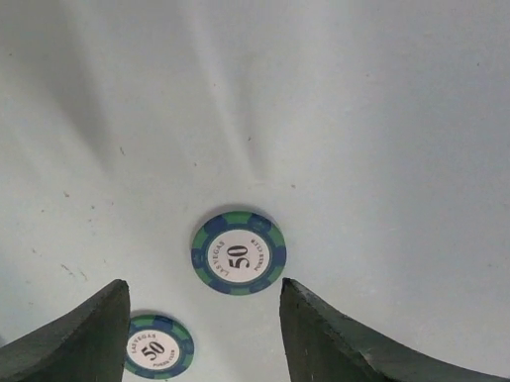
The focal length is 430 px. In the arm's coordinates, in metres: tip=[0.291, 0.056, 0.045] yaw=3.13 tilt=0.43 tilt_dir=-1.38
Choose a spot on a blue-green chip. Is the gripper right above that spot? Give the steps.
Blue-green chip: pixel (159, 345)
Going straight down, the gripper lands at: (211, 243)
Gap right in the image ≈ -0.025 m
Gap up in the image ≈ -0.056 m
Image right, in the arm's axes = (cos(yaw), sin(yaw)) = (cos(3.13), sin(3.13)) = (-1.000, 0.012)
Image up, in the arm's axes = (-sin(yaw), cos(yaw)) = (-0.012, -1.000)
Move = gap right · image right + gap up · image up = -0.025 · (-1.000, 0.012) + (-0.056) · (-0.012, -1.000) = (0.026, 0.056) m
Goal = tip + move = (0.291, 0.056) + (0.026, 0.056) = (0.317, 0.112) m
Length of the move = √(0.026² + 0.056²) = 0.062 m
Lined up (within 0.02 m)? 0.062 ≥ 0.02, so no
